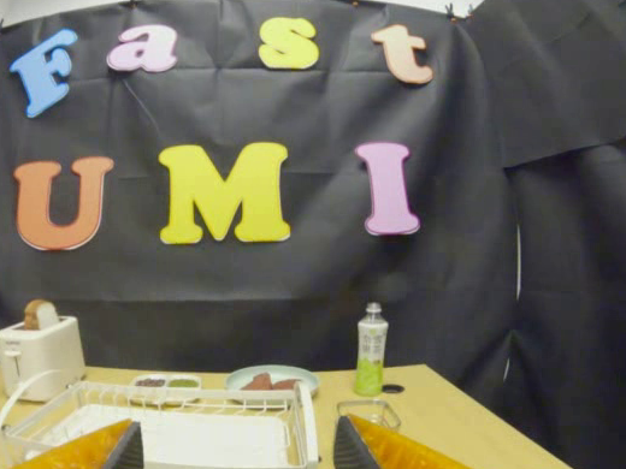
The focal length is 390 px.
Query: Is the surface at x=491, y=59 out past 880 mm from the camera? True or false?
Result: true
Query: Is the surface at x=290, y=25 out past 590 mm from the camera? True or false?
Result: true
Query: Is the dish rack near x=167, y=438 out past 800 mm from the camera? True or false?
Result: false
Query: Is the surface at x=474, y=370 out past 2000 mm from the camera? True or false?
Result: false
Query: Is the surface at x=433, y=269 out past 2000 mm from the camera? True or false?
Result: false
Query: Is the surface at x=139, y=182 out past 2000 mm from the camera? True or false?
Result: false
